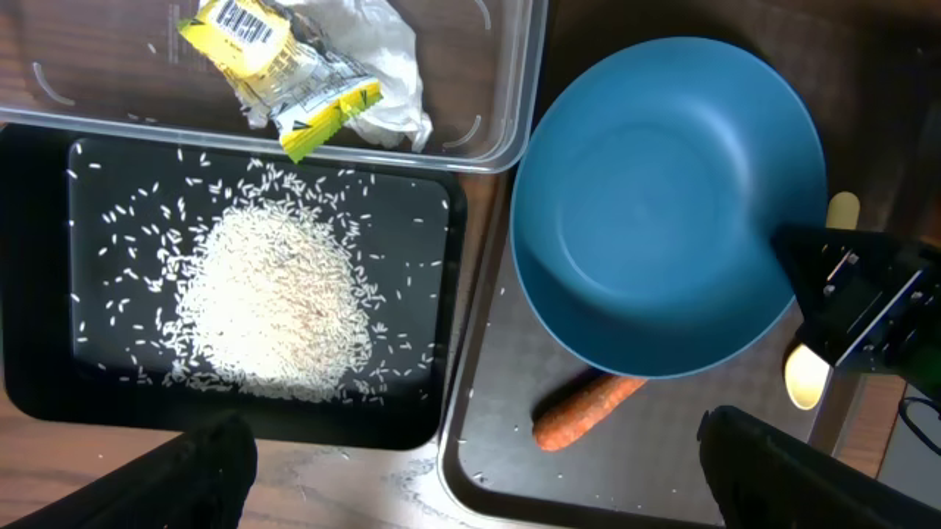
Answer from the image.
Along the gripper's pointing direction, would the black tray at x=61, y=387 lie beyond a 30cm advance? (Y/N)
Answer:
N.
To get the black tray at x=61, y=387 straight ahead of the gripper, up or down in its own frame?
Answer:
Shift down.
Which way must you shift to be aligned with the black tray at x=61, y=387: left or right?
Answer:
For the black tray at x=61, y=387, it's left.
